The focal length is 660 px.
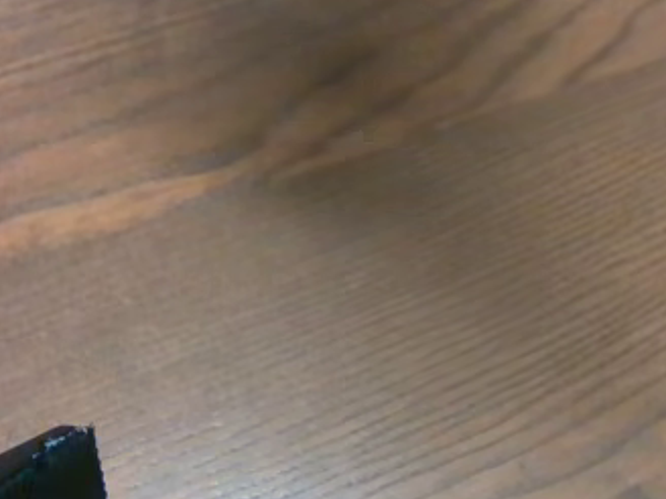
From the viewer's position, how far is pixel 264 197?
29.6 centimetres

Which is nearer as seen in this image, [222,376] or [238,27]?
[222,376]

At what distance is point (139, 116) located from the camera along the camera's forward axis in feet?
0.988

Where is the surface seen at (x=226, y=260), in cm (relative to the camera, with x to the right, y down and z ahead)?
(-4.5, 0.5, 29.1)

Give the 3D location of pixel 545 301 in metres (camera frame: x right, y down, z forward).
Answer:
(0.096, 0.023, 0.290)

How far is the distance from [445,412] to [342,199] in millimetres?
104

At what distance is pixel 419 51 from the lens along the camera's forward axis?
1.010ft

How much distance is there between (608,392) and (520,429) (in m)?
0.044

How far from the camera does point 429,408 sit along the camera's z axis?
0.282 meters

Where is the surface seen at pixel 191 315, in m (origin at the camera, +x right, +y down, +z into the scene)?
(-0.059, 0.028, 0.288)

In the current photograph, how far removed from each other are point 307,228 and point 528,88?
0.125m

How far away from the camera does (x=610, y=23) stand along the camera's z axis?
1.023 ft

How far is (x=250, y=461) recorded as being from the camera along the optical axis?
27.8 cm

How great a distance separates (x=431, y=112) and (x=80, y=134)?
15.6 cm

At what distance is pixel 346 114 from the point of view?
0.992ft

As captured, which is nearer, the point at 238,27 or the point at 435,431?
the point at 435,431

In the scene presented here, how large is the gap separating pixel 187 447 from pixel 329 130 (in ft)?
0.489

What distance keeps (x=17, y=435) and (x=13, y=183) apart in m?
0.105

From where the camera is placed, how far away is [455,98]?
304 millimetres

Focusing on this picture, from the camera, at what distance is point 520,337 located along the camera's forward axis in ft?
0.942

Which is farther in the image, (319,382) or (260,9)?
(260,9)
